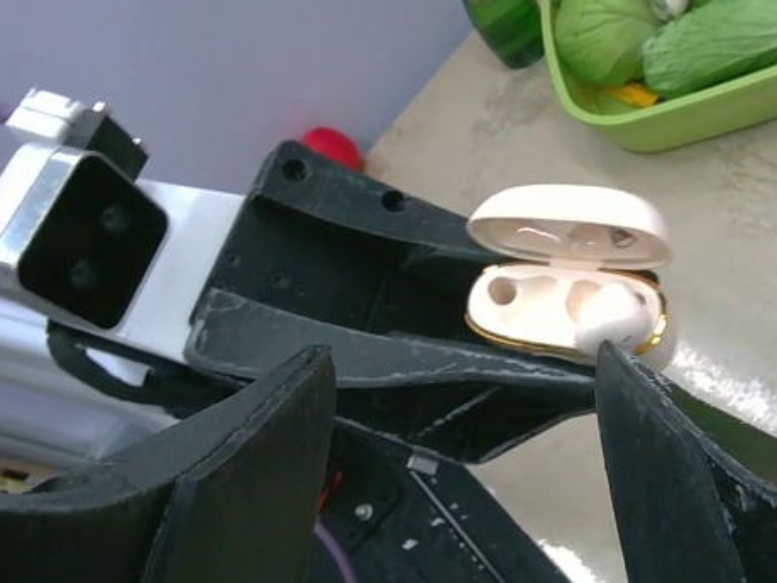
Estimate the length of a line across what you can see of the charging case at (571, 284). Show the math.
Real size ≈ 4.3 cm
Edge pixels: (570, 360), (573, 185)
Apparent size = √((573 − 570)² + (360 − 185)²) = 175 px
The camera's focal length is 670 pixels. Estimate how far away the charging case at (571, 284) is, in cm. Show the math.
Distance = focal length × real size / apparent size = 670 × 4.3 / 175 = 16.5 cm
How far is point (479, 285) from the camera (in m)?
0.182
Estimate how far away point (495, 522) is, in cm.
50.8
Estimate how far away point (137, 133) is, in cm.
66.4
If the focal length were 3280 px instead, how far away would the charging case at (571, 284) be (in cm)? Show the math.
Distance = focal length × real size / apparent size = 3280 × 4.3 / 175 = 80.6 cm
